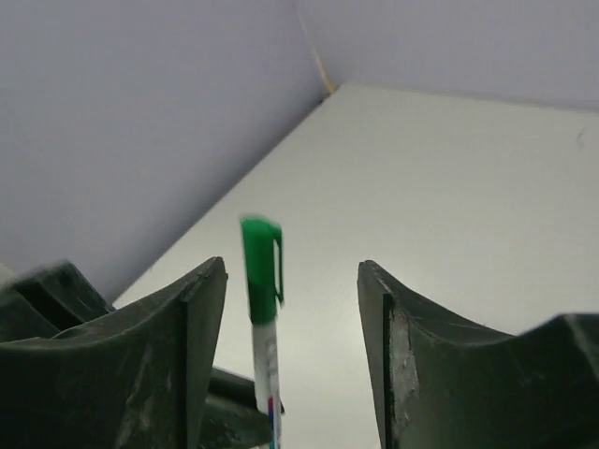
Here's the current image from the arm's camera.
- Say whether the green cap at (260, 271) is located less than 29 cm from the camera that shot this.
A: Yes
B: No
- A
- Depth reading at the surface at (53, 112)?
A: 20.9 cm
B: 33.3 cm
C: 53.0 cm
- C
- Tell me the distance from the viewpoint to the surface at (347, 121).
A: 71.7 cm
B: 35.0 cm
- A
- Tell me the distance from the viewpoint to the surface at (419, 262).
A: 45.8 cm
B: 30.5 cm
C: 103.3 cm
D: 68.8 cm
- A
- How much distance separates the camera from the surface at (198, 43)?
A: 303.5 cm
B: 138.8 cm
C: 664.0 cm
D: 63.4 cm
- D
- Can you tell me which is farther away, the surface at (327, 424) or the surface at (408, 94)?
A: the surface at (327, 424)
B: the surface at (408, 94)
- B
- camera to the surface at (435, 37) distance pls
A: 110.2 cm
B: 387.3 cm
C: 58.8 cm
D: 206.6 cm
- C
